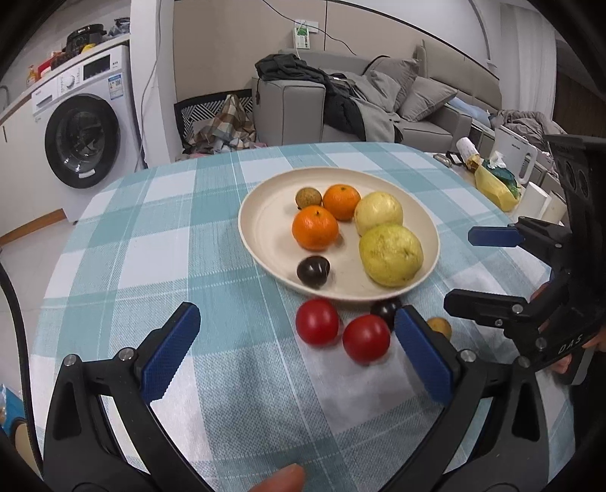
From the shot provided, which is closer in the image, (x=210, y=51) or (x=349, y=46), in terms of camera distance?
(x=210, y=51)

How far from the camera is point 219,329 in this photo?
152 mm

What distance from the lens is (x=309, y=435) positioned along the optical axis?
9.9cm

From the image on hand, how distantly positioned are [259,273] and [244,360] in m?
0.077

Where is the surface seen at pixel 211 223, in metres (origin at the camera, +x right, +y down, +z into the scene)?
(-0.092, -0.015, 0.240)

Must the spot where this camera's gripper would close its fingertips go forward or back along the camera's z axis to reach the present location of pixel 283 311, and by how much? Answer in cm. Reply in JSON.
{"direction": "forward", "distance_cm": 3.6}

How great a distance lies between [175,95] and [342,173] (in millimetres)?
1356

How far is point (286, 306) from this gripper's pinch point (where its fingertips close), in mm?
44

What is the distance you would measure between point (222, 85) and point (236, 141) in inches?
16.25

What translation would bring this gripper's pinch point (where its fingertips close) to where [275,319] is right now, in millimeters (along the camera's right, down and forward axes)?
(-15, 24, 31)

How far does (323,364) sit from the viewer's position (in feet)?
0.446

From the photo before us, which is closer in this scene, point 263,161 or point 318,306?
point 318,306

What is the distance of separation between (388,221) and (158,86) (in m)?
1.044

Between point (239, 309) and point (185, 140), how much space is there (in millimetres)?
1460

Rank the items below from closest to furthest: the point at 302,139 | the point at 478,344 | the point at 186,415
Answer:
1. the point at 186,415
2. the point at 478,344
3. the point at 302,139

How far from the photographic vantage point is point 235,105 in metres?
1.217

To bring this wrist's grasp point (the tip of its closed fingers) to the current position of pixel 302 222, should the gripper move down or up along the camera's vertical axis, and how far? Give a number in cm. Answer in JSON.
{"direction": "up", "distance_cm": 4.8}

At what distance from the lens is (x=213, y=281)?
0.602ft

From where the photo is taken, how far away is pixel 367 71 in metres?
1.133

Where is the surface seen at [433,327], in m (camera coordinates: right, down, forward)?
(0.095, 0.062, 0.133)

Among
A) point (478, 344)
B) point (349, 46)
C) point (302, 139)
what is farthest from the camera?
point (349, 46)

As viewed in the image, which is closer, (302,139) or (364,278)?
(364,278)

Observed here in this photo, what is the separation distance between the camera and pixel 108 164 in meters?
0.734

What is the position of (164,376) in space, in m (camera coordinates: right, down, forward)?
(-0.050, 0.052, 0.066)

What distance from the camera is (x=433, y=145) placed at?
110.3 centimetres

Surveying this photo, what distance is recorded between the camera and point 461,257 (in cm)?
21.3

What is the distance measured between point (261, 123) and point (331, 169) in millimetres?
1038
